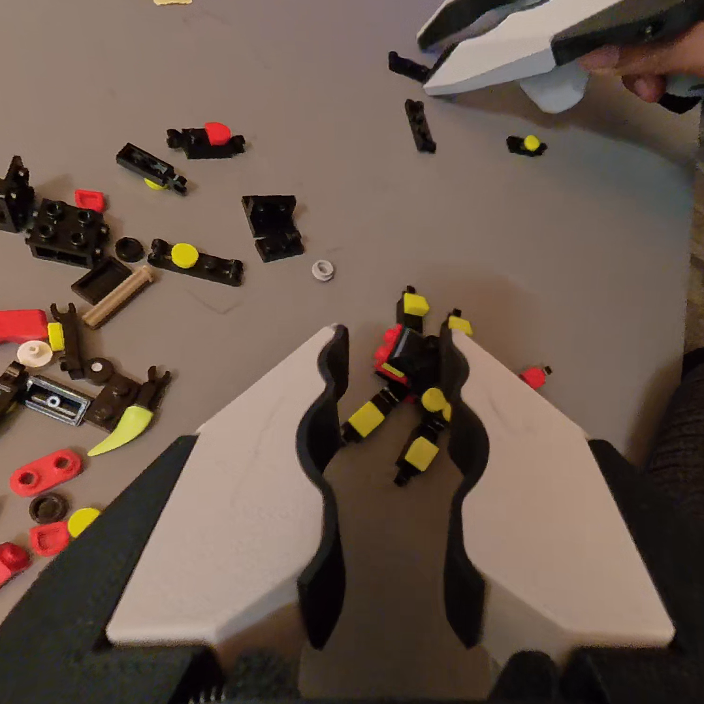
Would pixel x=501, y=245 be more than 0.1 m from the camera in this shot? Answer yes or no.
yes

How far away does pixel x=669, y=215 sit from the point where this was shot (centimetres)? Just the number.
30.4

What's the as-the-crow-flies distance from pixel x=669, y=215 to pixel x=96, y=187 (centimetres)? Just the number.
30.0

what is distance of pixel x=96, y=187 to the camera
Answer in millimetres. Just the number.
186

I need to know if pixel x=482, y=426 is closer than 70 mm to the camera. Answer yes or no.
no

